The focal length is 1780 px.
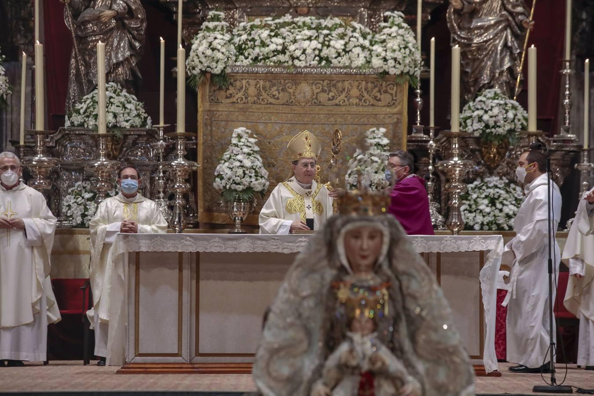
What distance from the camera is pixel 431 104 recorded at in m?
19.0

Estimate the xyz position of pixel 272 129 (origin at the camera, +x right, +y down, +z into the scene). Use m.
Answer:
(-0.26, -0.74, 19.06)

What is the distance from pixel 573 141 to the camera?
19.3 m

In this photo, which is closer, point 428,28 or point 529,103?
point 529,103

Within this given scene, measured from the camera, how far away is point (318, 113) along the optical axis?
19.2 metres

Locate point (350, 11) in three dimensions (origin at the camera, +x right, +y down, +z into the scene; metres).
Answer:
(0.61, -2.11, 20.11)

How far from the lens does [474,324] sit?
556 inches

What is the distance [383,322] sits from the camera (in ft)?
26.1

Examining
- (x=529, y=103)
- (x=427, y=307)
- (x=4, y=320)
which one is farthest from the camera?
(x=4, y=320)

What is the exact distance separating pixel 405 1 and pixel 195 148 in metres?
2.91

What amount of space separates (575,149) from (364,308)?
11.6 metres

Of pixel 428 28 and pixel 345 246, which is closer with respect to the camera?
pixel 345 246

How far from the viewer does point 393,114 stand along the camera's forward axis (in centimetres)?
1909

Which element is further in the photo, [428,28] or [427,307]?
[428,28]

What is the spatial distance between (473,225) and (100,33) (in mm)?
4554

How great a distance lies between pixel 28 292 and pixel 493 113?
5373 mm

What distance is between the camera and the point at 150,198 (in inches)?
760

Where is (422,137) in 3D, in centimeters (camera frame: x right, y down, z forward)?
(135, -65, 1923)

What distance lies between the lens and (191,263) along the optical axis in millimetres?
14008

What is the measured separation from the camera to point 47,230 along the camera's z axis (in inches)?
657

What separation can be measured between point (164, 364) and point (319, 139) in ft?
18.9

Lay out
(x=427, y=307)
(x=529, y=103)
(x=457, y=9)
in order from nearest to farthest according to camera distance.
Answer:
(x=427, y=307) < (x=529, y=103) < (x=457, y=9)

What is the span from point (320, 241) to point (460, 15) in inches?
486
